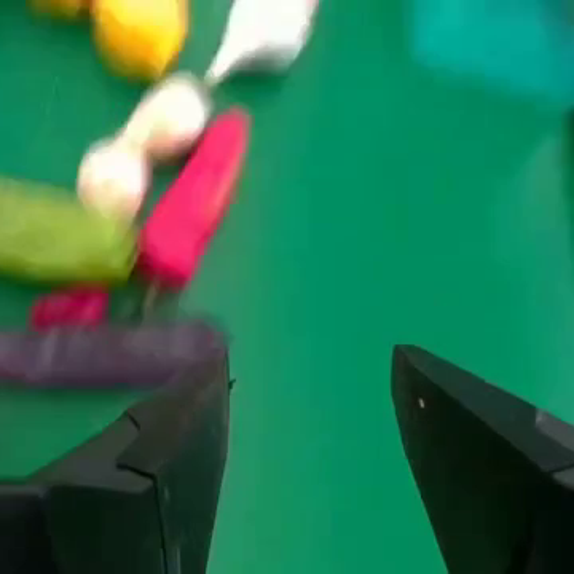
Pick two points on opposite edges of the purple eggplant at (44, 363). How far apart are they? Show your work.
Physical size ≈ 2.7 cm
Endpoints: (44, 332), (45, 388)
Size in the image = √((45 - 44)² + (388 - 332)²) = 56 px
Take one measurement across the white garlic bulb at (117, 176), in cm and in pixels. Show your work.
Physical size ≈ 3.7 cm
Endpoints: (82, 164), (146, 187)
Size in the image = √((146 - 82)² + (187 - 164)²) = 68 px
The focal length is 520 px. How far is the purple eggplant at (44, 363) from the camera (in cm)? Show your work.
Depth = focal length · physical size / size in the image = 520 · 2.7 / 56 = 25.1 cm
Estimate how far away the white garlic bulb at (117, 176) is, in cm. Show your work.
Depth = focal length · physical size / size in the image = 520 · 3.7 / 68 = 28.3 cm
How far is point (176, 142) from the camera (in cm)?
29.8
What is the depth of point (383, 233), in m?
0.355
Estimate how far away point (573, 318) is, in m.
0.389
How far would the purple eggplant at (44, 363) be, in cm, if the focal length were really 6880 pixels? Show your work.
Depth = focal length · physical size / size in the image = 6880 · 2.7 / 56 = 331.7 cm
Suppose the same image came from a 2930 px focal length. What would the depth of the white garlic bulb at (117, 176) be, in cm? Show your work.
Depth = focal length · physical size / size in the image = 2930 · 3.7 / 68 = 159.4 cm
